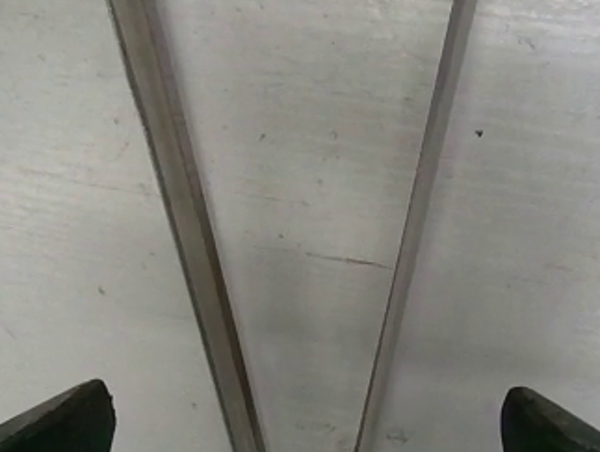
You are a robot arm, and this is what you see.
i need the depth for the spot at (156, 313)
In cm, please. 21.4 cm
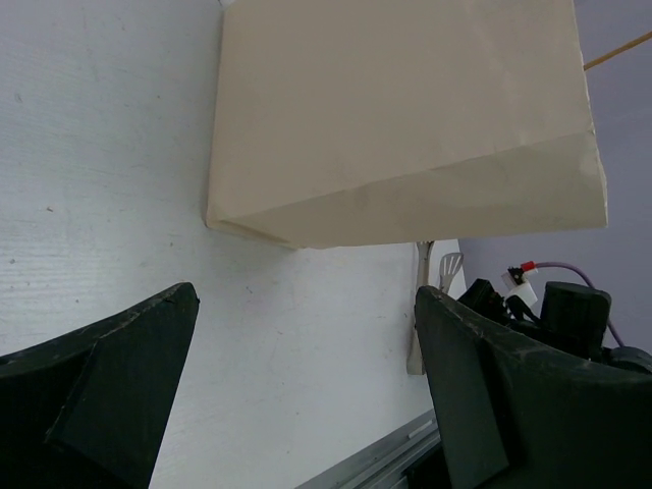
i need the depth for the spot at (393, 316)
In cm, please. 60.3 cm
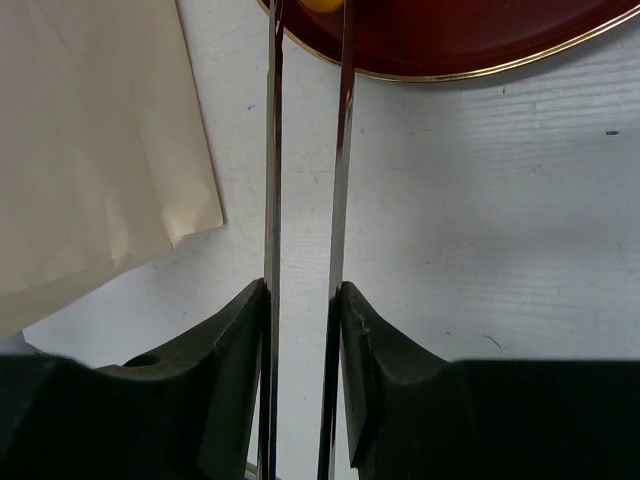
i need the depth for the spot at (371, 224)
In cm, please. 25.4 cm
